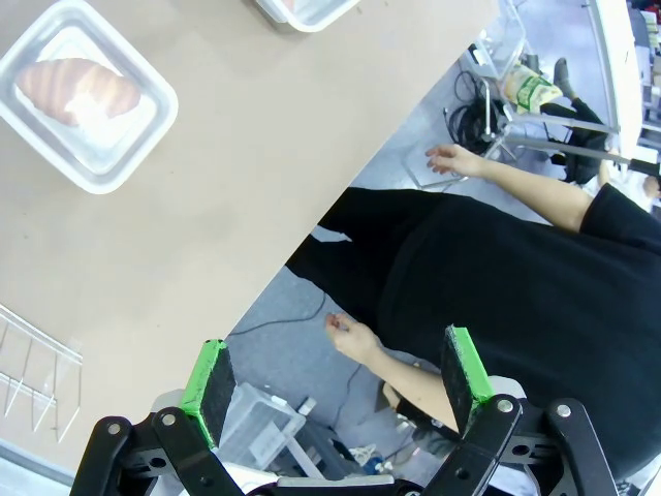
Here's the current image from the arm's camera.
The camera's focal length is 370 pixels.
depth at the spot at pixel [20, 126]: 25.5 cm
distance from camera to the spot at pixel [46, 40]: 27.0 cm
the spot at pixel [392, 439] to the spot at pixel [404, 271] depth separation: 202.2 cm
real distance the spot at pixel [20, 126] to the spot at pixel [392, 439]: 294.5 cm
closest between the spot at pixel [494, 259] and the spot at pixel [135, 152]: the spot at pixel [135, 152]
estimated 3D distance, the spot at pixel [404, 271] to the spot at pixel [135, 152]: 44.8 cm
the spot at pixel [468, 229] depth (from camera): 57.7 cm
